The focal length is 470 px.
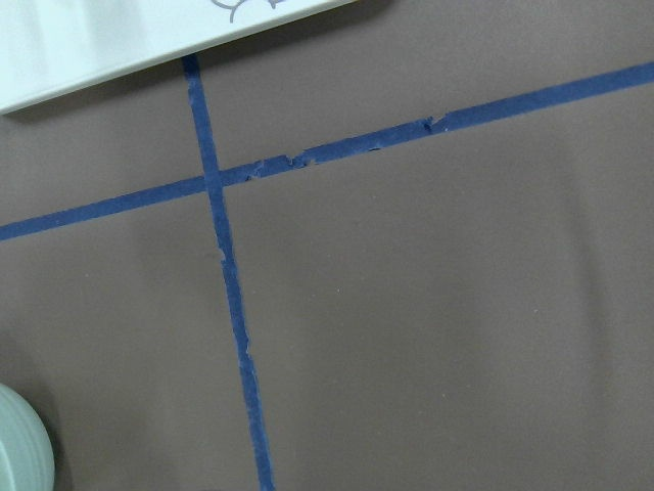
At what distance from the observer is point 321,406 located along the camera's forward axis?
27.3 cm

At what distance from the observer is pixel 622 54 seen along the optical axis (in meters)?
0.236

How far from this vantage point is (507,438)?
0.250m

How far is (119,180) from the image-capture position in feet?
0.987

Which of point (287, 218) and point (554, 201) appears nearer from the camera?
point (554, 201)

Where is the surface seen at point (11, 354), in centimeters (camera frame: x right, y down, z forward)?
(-21.6, 7.5, 32.1)

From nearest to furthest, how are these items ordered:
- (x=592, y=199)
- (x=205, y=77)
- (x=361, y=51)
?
(x=592, y=199), (x=361, y=51), (x=205, y=77)

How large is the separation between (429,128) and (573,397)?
15.9 centimetres

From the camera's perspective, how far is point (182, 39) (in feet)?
0.936

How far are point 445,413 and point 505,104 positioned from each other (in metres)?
0.168

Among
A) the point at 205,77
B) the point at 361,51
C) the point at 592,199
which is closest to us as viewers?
the point at 592,199

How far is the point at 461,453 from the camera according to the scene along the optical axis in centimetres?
25.5

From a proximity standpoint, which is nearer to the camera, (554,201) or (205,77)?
(554,201)

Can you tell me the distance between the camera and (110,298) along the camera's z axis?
0.995 feet

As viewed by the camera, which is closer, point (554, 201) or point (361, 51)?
point (554, 201)

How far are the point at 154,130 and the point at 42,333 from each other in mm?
156

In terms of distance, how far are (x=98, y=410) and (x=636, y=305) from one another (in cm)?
32.0

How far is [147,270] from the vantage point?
0.297 metres

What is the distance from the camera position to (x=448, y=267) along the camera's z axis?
0.256 meters

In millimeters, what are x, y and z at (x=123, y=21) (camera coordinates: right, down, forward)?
(-129, -139, 296)

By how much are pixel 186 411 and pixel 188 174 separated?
146 millimetres

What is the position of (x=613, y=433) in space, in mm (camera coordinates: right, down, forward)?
(145, 96, 239)
